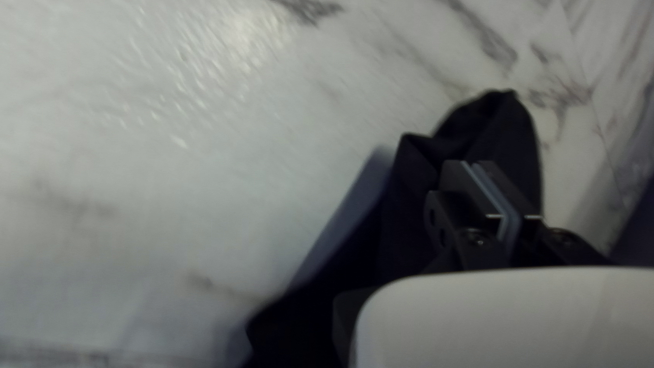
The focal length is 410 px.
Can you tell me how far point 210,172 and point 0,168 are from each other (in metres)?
0.067

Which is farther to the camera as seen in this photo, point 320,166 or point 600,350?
point 320,166

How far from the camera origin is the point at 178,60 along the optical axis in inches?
5.37

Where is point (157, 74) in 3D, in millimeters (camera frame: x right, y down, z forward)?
(-57, -37, 134)

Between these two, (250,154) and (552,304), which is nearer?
(552,304)

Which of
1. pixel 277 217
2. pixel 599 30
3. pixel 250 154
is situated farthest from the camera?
pixel 599 30

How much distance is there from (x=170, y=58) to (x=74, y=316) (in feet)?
0.327

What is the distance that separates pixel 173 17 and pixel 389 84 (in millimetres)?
112

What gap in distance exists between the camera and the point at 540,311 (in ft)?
0.235

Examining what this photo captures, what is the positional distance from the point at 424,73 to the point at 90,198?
0.172 meters

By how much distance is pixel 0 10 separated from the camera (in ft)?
0.336

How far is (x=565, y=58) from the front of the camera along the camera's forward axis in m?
0.322

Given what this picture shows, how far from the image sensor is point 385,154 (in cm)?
22.3

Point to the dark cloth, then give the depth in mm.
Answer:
[413,218], 200 mm

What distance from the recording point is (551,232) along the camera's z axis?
0.117 m

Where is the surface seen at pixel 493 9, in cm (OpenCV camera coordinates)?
(9.7, -10.2, 24.0)

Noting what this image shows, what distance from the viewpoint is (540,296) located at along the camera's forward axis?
0.075 meters

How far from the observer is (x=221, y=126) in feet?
0.509
